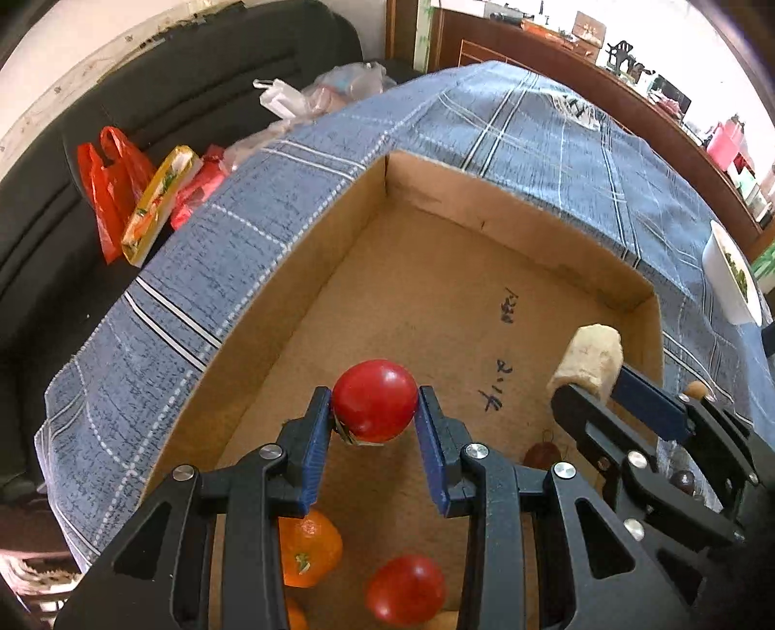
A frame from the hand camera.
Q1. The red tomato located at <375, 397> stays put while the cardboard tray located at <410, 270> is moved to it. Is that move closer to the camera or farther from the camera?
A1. closer

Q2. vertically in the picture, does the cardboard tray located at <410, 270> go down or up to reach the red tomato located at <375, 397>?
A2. down

